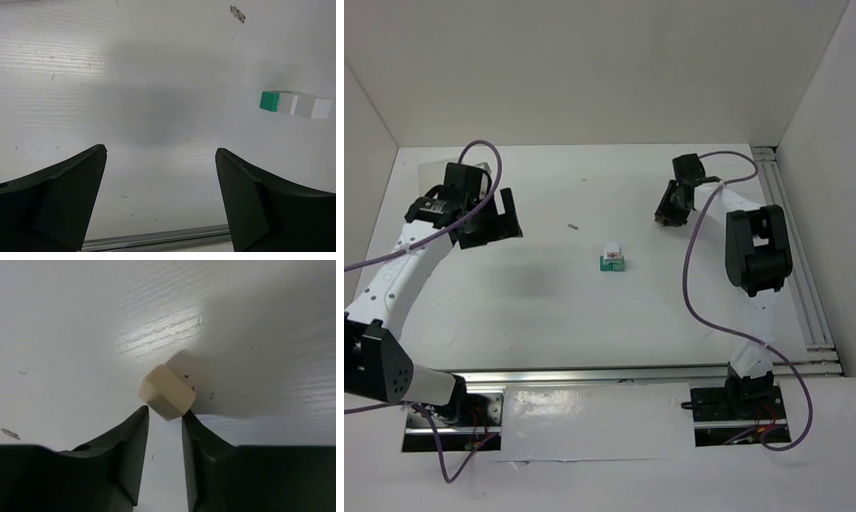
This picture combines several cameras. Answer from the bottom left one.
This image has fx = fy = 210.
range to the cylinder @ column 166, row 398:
5 inches.
